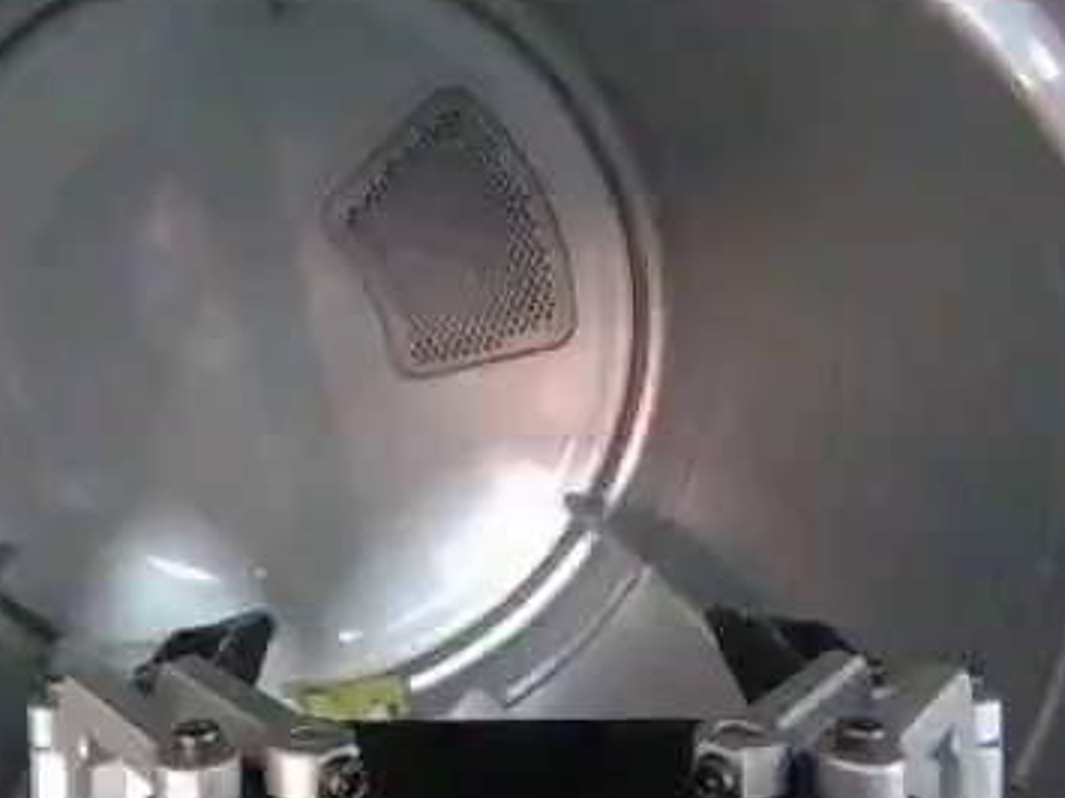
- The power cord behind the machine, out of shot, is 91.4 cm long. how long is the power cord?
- 91.4 cm
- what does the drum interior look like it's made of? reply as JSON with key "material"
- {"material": "metal"}
- is the dark perforated vent panel at x=457, y=235 thinner than 6 centimeters across
(Y/N)
- N
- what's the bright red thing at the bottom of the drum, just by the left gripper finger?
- The thing by the left finger is yellow-green, not red.
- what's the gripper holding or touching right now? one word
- Nothing
